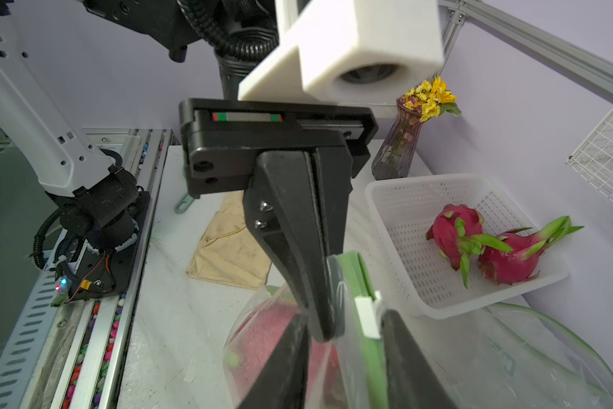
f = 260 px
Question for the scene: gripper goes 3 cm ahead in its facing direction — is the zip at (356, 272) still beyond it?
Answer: no
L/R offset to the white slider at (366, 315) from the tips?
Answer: right: 0.8 cm
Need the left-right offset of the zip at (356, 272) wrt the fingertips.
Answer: right: 0.5 cm
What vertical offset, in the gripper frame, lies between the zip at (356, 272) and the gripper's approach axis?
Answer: up: 1.2 cm
